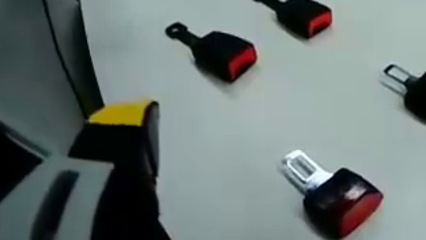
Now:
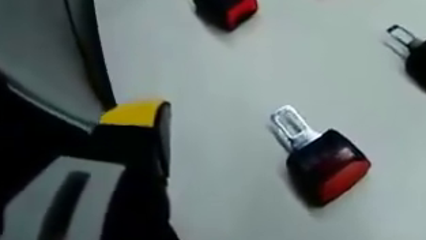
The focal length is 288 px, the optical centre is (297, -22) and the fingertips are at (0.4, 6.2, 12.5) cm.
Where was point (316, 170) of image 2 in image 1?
[332, 207]
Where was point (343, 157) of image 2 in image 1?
[356, 192]
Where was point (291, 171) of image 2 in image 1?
[308, 210]
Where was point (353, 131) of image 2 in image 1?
[361, 167]
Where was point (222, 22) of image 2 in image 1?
[223, 74]
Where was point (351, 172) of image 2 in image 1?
[365, 205]
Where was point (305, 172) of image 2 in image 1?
[322, 210]
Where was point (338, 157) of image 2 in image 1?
[351, 193]
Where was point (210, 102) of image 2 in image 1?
[218, 152]
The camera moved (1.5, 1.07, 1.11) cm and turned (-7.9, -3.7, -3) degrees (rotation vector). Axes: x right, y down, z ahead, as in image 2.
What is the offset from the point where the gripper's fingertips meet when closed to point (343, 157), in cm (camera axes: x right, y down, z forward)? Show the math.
Same point in image 1: (356, 192)
Lens distortion: too large to triangulate
Estimated depth ≈ 17.0 cm
Right of the camera ≈ 3.2 cm
Down from the camera ≈ 12.4 cm
From the fingertips = (right, down, depth) - fingertips = (3.2, 12.4, 17.0) - (0.4, 6.2, 12.5) = (2.8, 6.2, 4.5) cm
Between the fingers? no
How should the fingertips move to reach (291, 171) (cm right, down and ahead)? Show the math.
Same point in image 1: (308, 210)
Lens distortion: large, but it mostly cancels out here
Corrected for the turn = (308, 210) rotated by (7.9, 3.7, 3) degrees = (315, 152)
Disparity in x = 315 - 291 = 24 px
Pixels from centre = 315 - 297 = 18 px
Depth = (focal length × move right - pixels from centre × move ahead) / disparity = (288 × 1.5 - 18 × 1.11) / 24 = (432 - 19.98) / 24 = 412.02 / 24 = 17.2 cm
Right of the camera ≈ -0.4 cm
Down from the camera ≈ 13.7 cm
From the fingertips = (right, down, depth) - fingertips = (-0.4, 13.7, 17.2) - (0.4, 6.2, 12.5) = (-0.8, 7.5, 4.7) cm
Between the fingers? no
